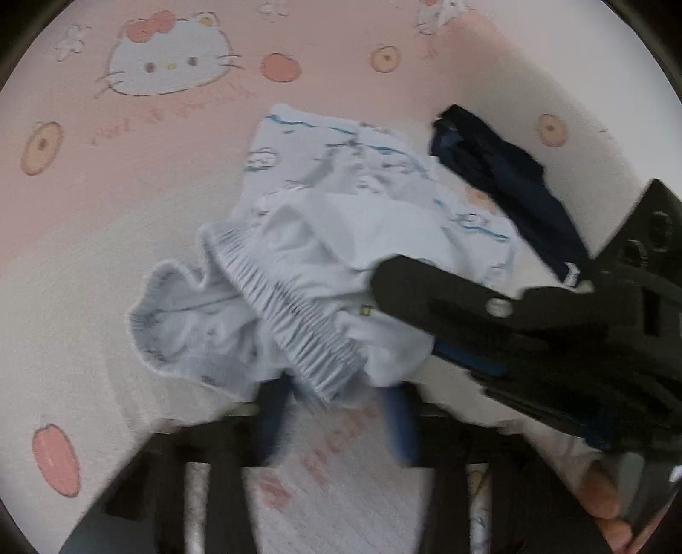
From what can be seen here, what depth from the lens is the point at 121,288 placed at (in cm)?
13.4

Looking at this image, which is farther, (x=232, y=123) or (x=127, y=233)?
(x=232, y=123)

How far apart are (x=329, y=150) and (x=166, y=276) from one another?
0.203 m

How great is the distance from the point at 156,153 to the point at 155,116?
0.241ft

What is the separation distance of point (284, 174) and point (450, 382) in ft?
0.734

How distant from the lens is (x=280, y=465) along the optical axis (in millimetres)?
126

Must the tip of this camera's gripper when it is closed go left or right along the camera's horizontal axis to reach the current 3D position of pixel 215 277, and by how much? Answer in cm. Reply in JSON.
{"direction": "left", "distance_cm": 6.4}

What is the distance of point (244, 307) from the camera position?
132 millimetres

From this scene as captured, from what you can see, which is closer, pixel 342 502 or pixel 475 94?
pixel 342 502

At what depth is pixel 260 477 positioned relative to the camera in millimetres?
119

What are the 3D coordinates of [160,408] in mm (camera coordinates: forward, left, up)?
(116, 106, -70)

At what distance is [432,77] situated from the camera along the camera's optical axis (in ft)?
1.234

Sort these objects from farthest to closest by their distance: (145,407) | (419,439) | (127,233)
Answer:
(127,233) → (145,407) → (419,439)

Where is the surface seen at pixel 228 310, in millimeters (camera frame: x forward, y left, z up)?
(130, 59, -11)

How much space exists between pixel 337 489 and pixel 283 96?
0.410 m

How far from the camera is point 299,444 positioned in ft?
0.442

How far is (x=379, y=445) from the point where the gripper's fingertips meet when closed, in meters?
0.073

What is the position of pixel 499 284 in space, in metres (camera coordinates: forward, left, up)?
(0.247, -0.174, 0.006)

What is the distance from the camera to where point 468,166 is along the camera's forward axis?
32.7 cm

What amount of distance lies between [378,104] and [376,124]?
68 mm

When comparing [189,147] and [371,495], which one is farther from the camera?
[189,147]

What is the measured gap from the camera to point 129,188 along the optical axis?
16.3cm

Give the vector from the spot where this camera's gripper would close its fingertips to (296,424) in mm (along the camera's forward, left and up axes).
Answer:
(9, 25, -45)

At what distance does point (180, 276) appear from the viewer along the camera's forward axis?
0.124 meters

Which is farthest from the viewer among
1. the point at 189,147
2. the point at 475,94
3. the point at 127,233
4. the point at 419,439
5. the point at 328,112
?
the point at 475,94

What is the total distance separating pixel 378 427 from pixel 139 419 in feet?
0.499

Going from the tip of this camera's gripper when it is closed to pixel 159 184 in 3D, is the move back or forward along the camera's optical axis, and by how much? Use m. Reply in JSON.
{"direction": "forward", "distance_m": 0.043}
